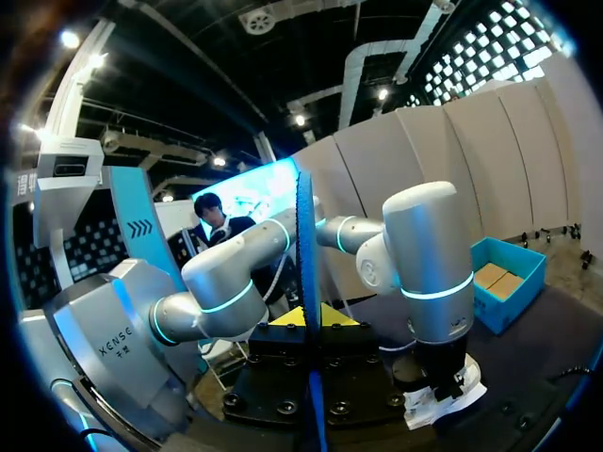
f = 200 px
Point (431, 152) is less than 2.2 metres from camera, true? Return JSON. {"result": true}
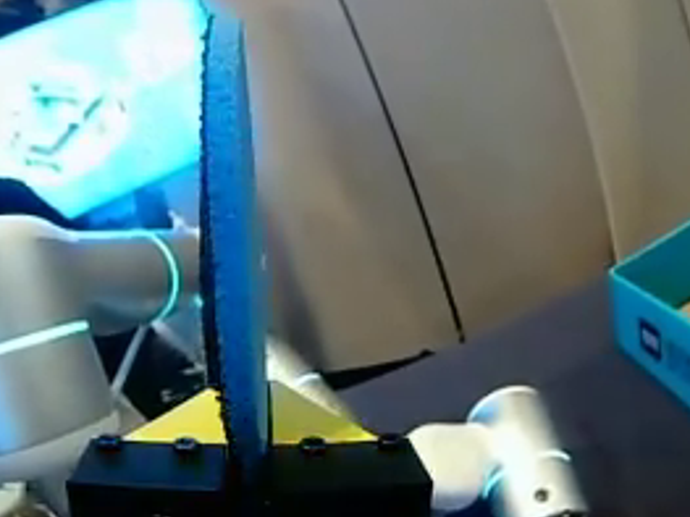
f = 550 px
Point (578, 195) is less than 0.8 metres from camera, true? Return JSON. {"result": false}
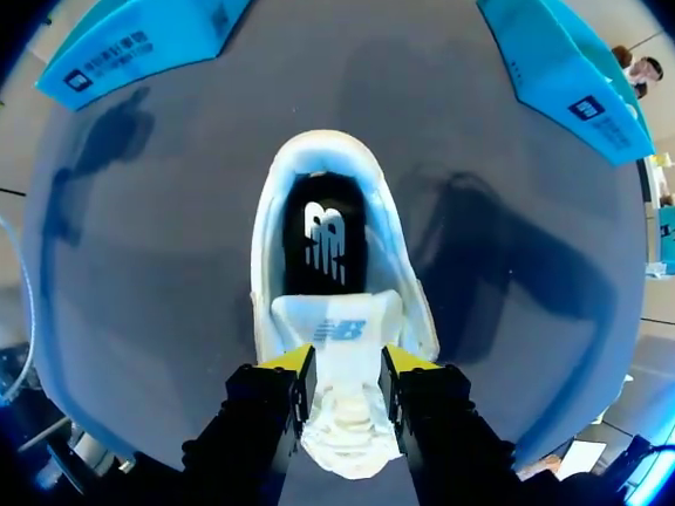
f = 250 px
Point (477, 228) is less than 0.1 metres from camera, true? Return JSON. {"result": false}
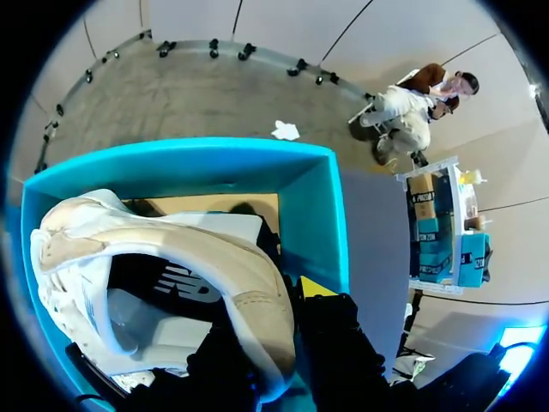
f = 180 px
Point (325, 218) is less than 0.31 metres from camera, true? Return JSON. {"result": true}
